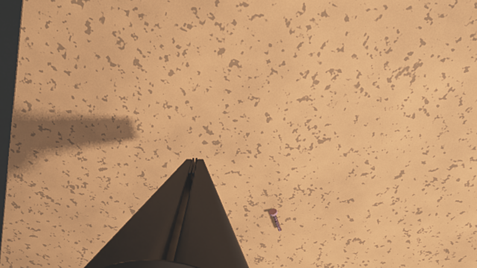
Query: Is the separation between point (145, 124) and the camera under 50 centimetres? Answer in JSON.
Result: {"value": true}
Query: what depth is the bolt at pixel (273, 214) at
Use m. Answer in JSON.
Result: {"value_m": 0.248}
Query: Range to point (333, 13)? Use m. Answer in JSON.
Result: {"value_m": 0.182}
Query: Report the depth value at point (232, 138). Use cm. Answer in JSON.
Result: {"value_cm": 22.3}
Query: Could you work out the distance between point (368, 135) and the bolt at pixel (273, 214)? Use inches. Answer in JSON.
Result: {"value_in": 4.0}
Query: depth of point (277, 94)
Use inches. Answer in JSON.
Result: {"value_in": 8.1}
